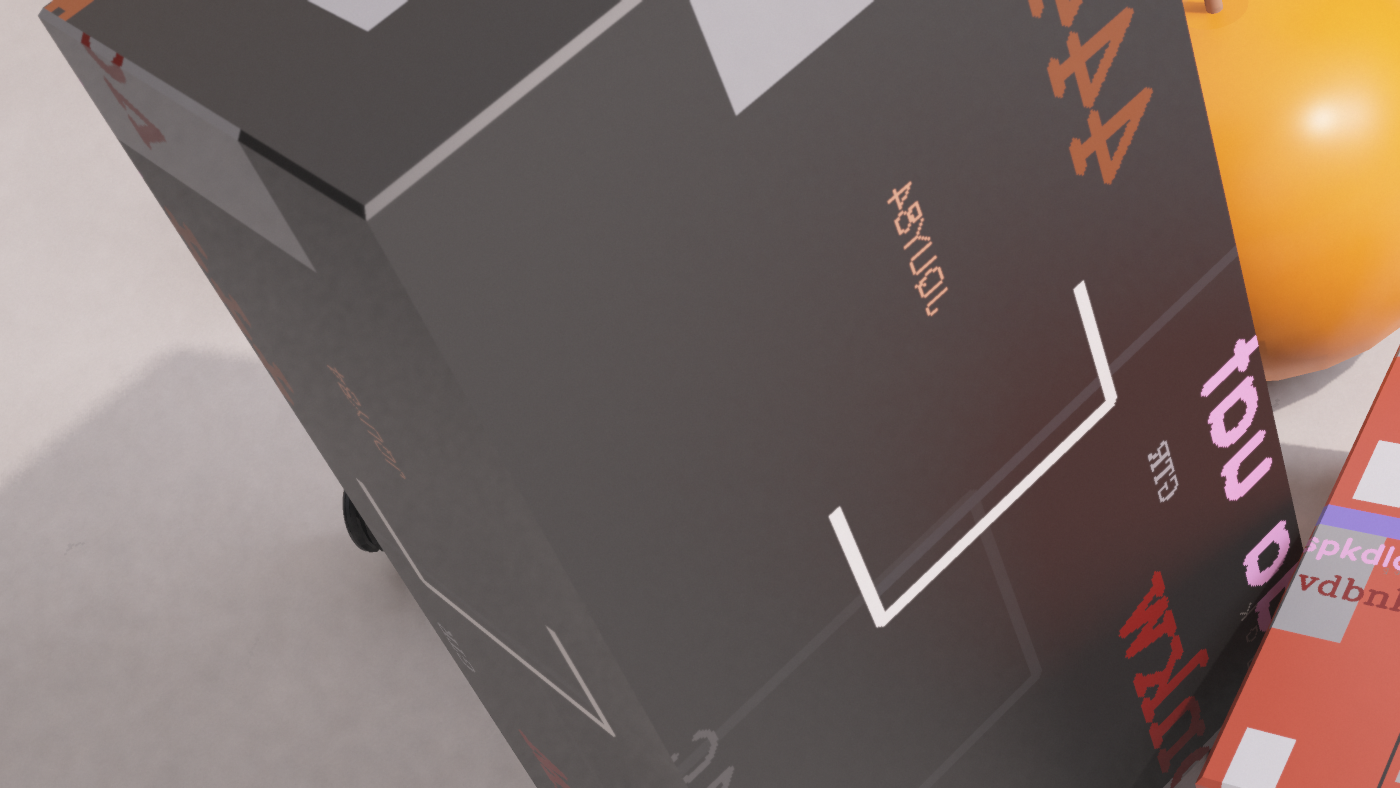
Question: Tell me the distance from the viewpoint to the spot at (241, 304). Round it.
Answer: 26 centimeters, roughly.

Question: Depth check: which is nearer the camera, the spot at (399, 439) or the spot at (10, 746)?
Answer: Pretty sure it's the spot at (399, 439).

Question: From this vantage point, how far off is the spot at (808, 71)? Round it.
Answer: Looks like 22 centimeters.

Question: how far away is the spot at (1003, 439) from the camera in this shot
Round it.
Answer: Maybe 26 centimeters.

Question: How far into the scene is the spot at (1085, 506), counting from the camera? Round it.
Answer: It's 28 centimeters away.

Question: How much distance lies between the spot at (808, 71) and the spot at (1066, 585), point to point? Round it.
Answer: Roughly 9 centimeters.

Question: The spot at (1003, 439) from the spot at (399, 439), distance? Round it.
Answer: Close to 7 centimeters.

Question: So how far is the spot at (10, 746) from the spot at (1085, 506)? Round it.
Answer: Approximately 22 centimeters.

